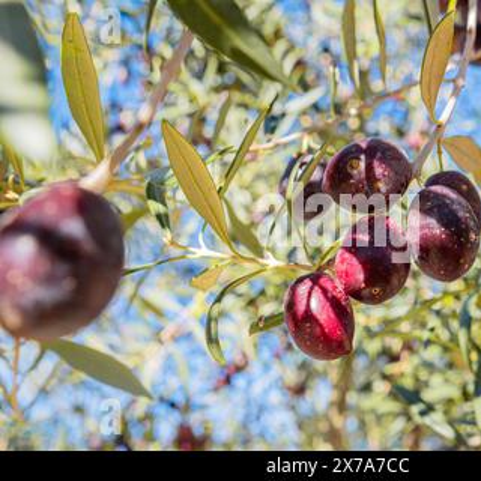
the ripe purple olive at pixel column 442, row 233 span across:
2 centimetres.
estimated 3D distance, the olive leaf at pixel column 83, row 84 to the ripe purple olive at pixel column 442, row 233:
10 centimetres.
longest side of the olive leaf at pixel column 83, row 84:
4 centimetres.
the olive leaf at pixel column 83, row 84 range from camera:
31 centimetres.
